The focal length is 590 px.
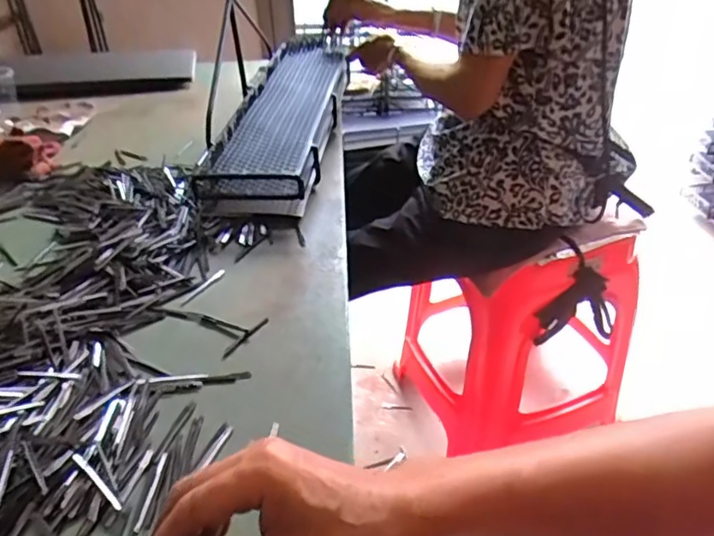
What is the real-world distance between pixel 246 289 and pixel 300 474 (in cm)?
41.9

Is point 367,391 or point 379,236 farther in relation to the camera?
point 367,391

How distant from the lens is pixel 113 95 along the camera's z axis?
3.967 feet

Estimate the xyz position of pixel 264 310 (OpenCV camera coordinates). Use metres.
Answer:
(-0.102, 0.047, 0.649)

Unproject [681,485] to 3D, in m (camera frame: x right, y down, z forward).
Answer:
(0.177, 0.119, 0.321)

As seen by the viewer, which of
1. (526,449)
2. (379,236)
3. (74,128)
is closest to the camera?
(526,449)

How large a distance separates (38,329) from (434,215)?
568mm

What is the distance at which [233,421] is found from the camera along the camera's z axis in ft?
1.682

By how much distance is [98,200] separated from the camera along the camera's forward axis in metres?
0.813

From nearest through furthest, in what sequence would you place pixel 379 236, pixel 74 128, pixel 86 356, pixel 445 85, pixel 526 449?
pixel 526 449 → pixel 86 356 → pixel 445 85 → pixel 379 236 → pixel 74 128

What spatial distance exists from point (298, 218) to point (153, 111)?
0.569 metres

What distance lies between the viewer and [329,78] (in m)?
1.065

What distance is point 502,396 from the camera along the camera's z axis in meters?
1.075

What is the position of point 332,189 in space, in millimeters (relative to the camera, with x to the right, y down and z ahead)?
(-36, -117, 874)

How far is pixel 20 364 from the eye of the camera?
54.5cm

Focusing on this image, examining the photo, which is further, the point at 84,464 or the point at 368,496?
the point at 84,464

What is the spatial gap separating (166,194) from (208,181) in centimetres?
7.3

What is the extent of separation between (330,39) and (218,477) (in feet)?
3.544

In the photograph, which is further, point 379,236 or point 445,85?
point 379,236

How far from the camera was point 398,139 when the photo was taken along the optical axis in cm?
221.4

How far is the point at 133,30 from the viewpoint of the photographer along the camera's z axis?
1.767 meters

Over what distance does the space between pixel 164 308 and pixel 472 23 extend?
518mm

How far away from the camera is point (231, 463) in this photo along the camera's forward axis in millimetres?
289
